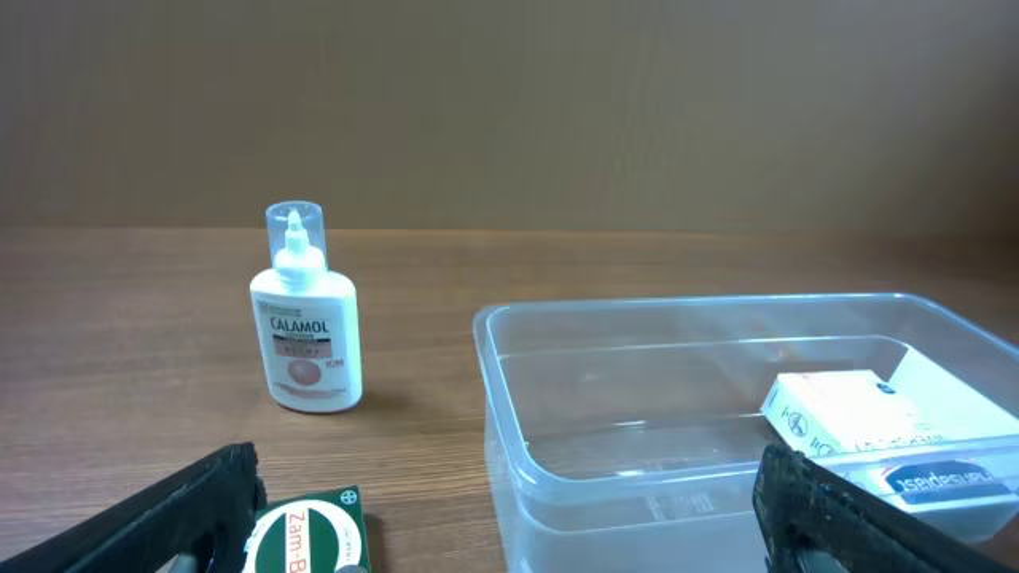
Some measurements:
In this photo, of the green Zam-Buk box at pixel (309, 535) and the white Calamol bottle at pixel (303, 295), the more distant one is the white Calamol bottle.
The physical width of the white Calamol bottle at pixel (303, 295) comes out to 6.1cm.
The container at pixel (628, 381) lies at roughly 34.0cm from the camera.
